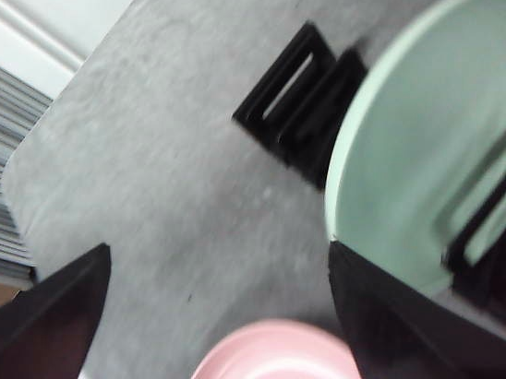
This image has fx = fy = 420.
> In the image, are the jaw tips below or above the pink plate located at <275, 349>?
The jaw tips appear above the pink plate located at <275, 349> in the image.
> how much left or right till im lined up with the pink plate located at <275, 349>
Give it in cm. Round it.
It comes to 5 cm to the right.
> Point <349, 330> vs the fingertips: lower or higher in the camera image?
In the camera image, point <349, 330> appears lower than the fingertips.
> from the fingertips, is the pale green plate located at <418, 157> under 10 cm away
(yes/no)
No.
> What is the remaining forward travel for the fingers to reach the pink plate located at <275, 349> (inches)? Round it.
7 in along the approach axis.
